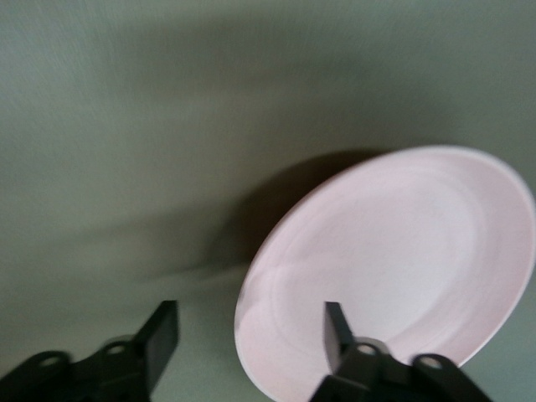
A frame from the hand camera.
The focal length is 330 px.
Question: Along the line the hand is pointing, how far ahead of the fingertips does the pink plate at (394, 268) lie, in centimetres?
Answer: 6.0 centimetres

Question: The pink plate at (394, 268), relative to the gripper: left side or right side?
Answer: right

